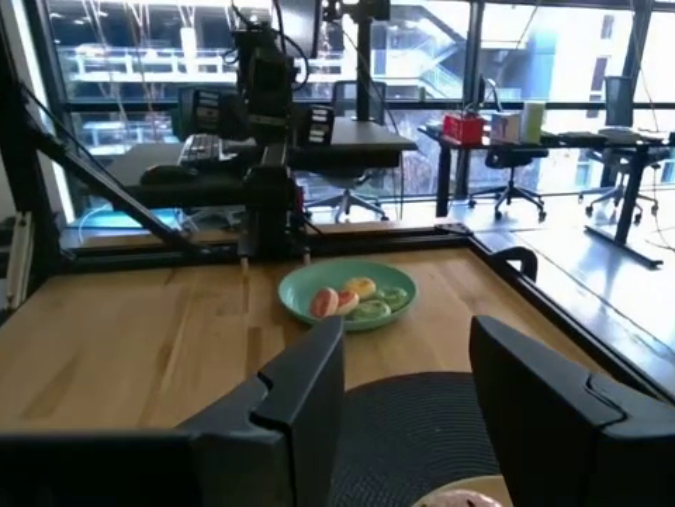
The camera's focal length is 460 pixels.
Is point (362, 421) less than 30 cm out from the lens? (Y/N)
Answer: N
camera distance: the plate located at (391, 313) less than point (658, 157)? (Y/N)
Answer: Y
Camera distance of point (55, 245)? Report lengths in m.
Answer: Around 0.763 m
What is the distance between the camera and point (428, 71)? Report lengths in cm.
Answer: Around 364.9 cm
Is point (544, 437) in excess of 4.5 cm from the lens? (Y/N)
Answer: Y
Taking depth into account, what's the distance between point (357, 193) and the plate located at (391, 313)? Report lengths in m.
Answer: Around 3.154 m
